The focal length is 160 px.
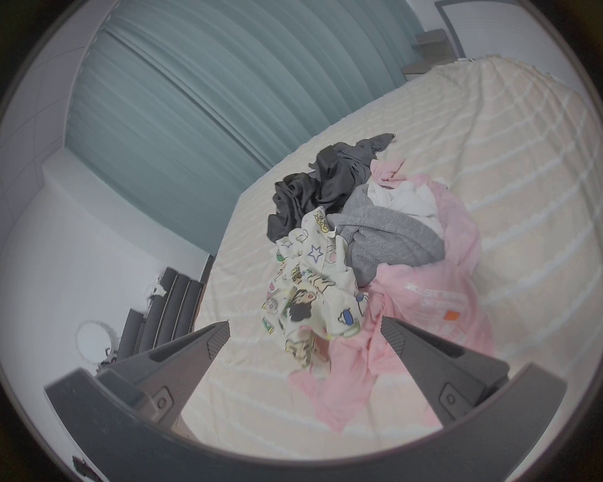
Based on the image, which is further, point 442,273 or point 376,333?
point 376,333

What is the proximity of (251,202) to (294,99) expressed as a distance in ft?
2.675

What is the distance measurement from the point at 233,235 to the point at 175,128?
45.03 inches

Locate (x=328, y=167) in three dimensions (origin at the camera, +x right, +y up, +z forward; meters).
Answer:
(0.057, 0.156, 0.321)

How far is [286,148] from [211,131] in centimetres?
63.6

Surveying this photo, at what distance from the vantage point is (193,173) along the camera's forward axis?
4.305 ft

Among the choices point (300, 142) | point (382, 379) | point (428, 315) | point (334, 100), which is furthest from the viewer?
point (300, 142)

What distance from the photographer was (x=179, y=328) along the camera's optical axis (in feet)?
4.767

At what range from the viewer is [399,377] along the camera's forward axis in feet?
0.519

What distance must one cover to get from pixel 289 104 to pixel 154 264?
2.231 m

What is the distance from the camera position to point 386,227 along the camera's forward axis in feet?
0.625

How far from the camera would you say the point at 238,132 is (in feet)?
3.523

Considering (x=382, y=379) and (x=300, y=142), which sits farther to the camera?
(x=300, y=142)

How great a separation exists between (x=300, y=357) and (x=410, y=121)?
71.8 cm

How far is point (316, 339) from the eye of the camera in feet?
0.678

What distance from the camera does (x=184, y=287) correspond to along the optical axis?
172.7 centimetres

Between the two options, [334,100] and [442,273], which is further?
[334,100]

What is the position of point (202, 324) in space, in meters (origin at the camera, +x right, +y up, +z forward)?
(-0.426, -0.354, 0.583)

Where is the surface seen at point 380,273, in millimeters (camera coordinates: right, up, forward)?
(96, -40, 185)

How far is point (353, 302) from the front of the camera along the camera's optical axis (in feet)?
0.590

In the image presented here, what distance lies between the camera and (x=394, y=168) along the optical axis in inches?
13.83

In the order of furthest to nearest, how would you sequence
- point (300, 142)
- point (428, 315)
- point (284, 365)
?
1. point (300, 142)
2. point (284, 365)
3. point (428, 315)

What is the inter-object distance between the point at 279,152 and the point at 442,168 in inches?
48.67
